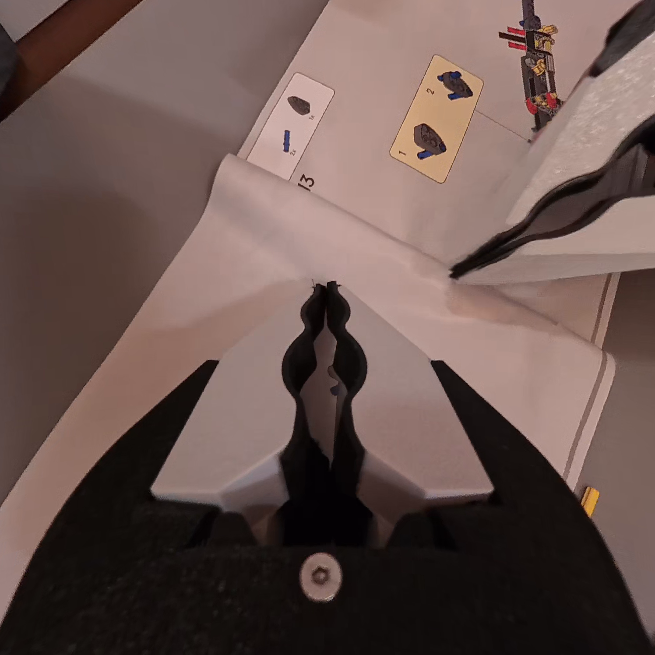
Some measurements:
I need the depth offset of point (617, 174) relative to point (278, 102), please. (Unit: centimeters) Tell me briefly.
Relative to the camera, point (617, 174) is deeper than point (278, 102) by 3.2 centimeters.
does point (410, 375) sit closer to the lens than the open white instruction booklet at (384, 47) does
yes
What is the distance between the camera and point (582, 314) in centimeters? Tell me briefly.
In camera coordinates, point (582, 314) has a depth of 17.5 centimeters.
What depth would a depth sensor at the camera report for point (255, 90) in centimeters? Tell me briefly.
The estimated depth of point (255, 90) from the camera is 16.6 centimeters.
How long would a straight line from point (278, 102) to the open white instruction booklet at (384, 47) be in centimeters? Tell me briefly.
The 3D distance between point (278, 102) and the open white instruction booklet at (384, 47) comes to 6.7 centimeters.
Estimate the real-world distance between point (582, 314) and point (410, 375). (Unit: centimeters) Tell me briefly.
Straight-line distance, point (582, 314) to point (410, 375): 13.5 centimeters.
distance camera point (380, 214)
(Unit: centimeters) Tell me briefly.
The depth of point (380, 214) is 16.1 centimeters.
camera to point (36, 298) distance pls
(Unit: centimeters) Tell me briefly.
From the viewpoint of this photo, point (36, 298) is 13.1 centimeters away.
